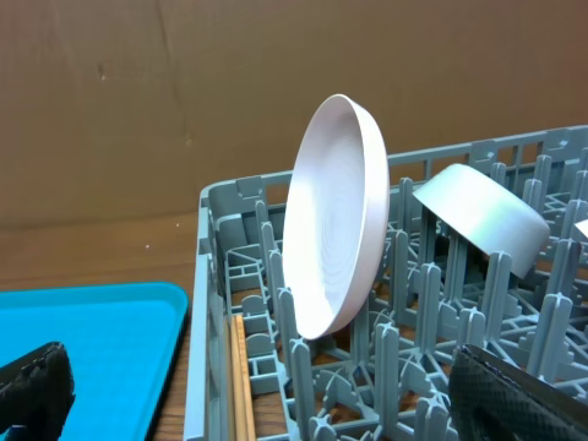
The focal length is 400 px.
**Along the line the hand is pointing, how far ahead of the fingertips does the round white bowl at pixel [500, 224] lie (millimeters)? A rough figure will do. Tell me briefly.**
Approx. 204 mm.

**The round white bowl at pixel [500, 224] sits on which side of the fingers, left or right? Tell me briefly.**
Right, that's it.

